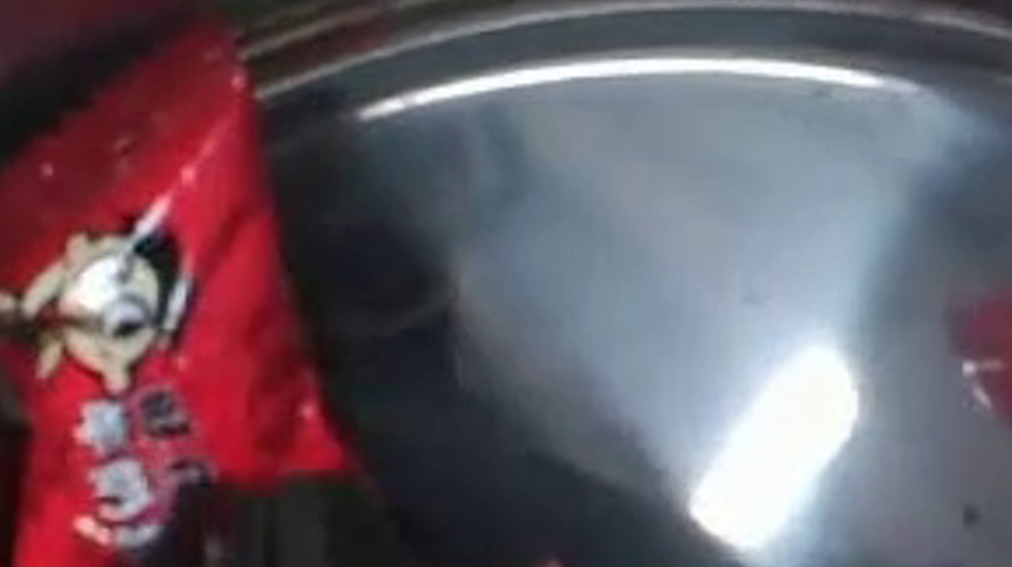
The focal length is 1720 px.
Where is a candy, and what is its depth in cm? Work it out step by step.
Location: (117, 267)
Edges: (49, 133), (194, 482)
Apparent size = √((194 − 49)² + (482 − 133)²) = 378 px
Real size ≈ 2.6 cm
Distance from the camera = focal length × real size / apparent size = 1720 × 2.6 / 378 = 11.8 cm
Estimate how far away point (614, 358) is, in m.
0.136
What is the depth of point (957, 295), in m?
0.135
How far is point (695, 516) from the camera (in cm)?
13.6
